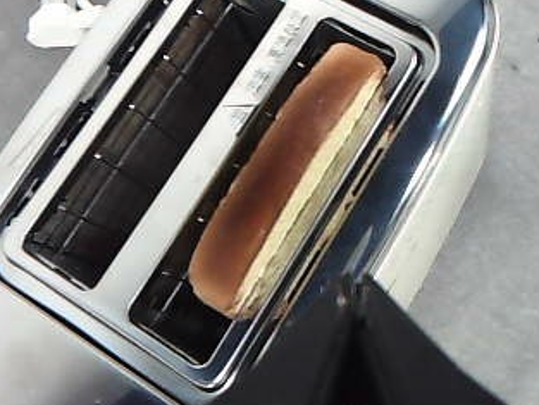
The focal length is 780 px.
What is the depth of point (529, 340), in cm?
44.3
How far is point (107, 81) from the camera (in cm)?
32.7
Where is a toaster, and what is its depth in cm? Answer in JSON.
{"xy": [68, 323], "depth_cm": 29.4}
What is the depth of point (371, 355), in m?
0.101
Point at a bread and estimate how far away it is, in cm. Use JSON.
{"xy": [255, 231], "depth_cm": 25.7}
